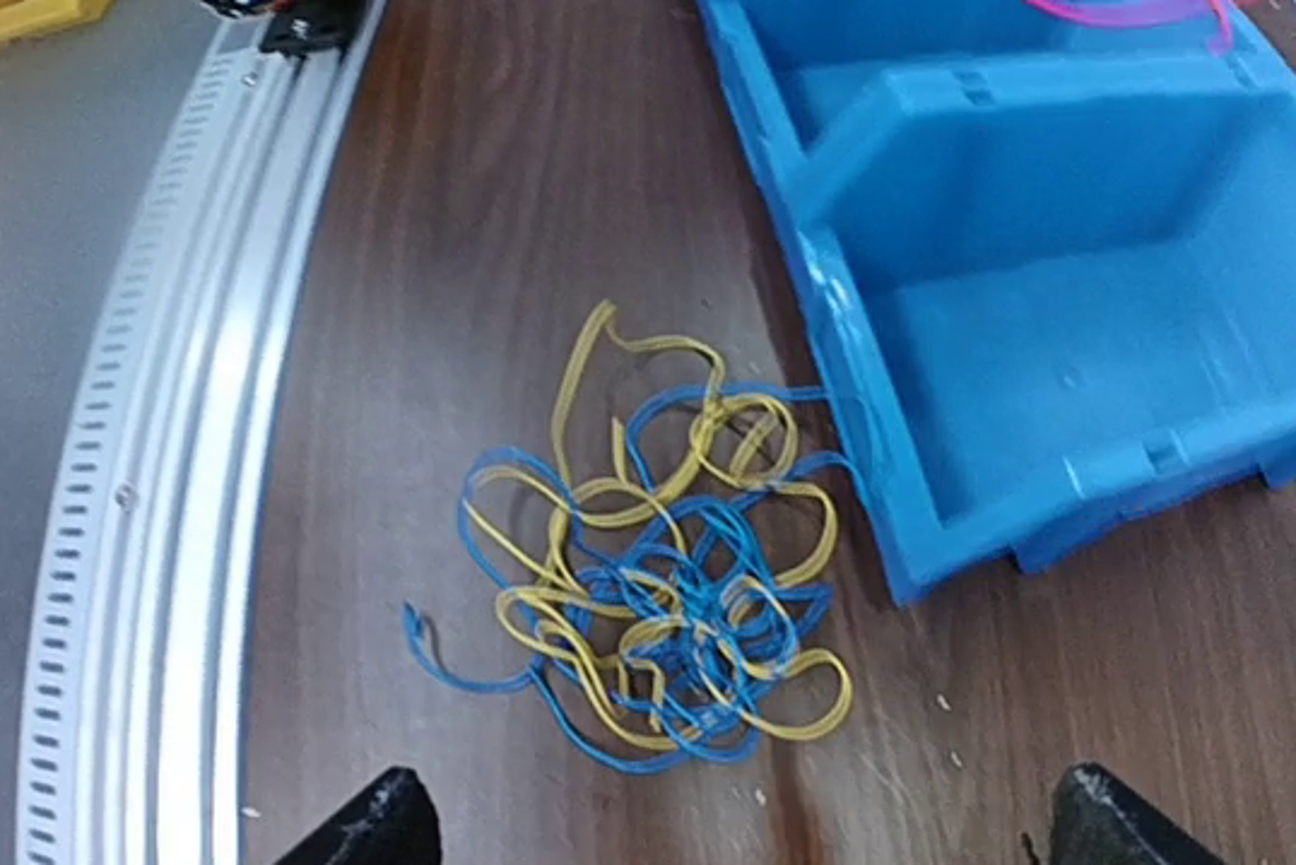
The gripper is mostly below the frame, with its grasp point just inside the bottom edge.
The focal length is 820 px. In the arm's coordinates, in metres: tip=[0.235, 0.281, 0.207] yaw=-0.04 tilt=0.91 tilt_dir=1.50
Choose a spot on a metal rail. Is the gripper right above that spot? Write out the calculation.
Metal rail: pixel (167, 420)
Where the gripper would land: (722, 808)
Offset right in the image ≈ -0.263 m
Offset up in the image ≈ 0.150 m
Image right, in the arm's axes = (cos(yaw), sin(yaw)) = (cos(-0.04), sin(-0.04)) = (0.999, -0.040)
Image up, in the arm's axes = (-sin(yaw), cos(yaw)) = (0.040, 0.999)
Move = offset right × image right + offset up × image up = -0.263 × (0.999, -0.040) + 0.150 × (0.040, 0.999) = (-0.257, 0.160) m
New position = tip + move = (0.235, 0.281) + (-0.257, 0.160) = (-0.022, 0.441) m
Distance to move = √((-0.257)² + 0.160²) = 0.303 m
Lined up (within 0.02 m)? 0.303 ≥ 0.02, so no
